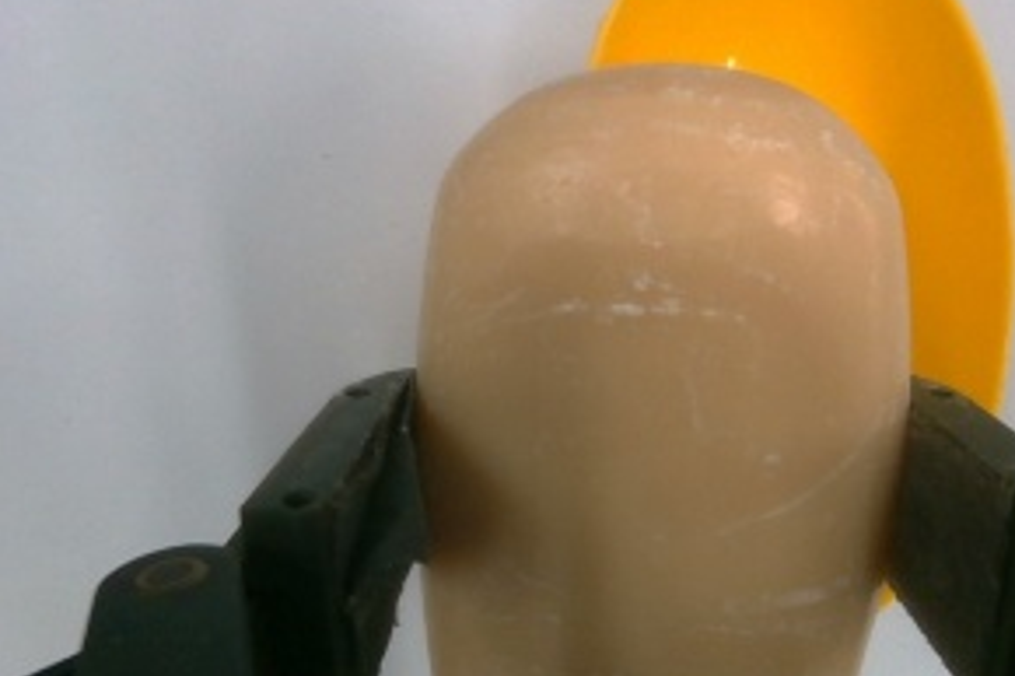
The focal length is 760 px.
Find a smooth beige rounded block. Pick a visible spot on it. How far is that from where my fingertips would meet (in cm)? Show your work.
Where the fingertips would meet: at (629, 415), depth ≈ 11.2 cm
Smooth beige rounded block: at (666, 366), depth ≈ 7.3 cm
Ahead = object depth - fingertip depth = 7.3 - 11.2 = -3.9 cm
Right of the fingertips ≈ 0.1 cm
Down from the fingertips ≈ -0.7 cm
Distance = √(ahead² + right² + down²) = √((-3.9)² + 0.1² + (-0.7)²) = 4.0 cm
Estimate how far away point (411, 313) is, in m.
0.183
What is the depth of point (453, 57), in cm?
17.4
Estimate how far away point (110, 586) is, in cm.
6.2
